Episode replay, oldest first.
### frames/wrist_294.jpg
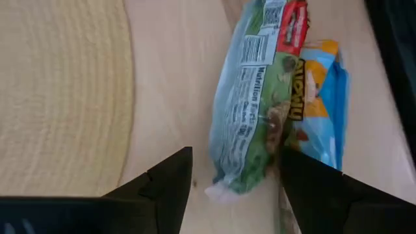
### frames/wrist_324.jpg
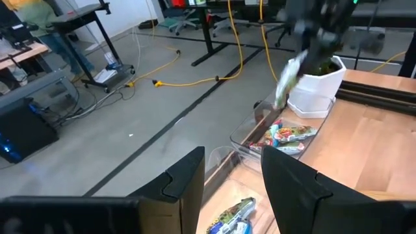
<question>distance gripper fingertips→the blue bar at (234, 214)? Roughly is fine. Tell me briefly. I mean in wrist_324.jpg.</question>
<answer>The separation between the fingertips and the blue bar at (234, 214) measures 14 inches.</answer>
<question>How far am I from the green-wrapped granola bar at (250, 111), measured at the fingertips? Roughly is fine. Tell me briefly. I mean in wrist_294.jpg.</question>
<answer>The green-wrapped granola bar at (250, 111) sits 1 inch from the gripper's fingertips.</answer>
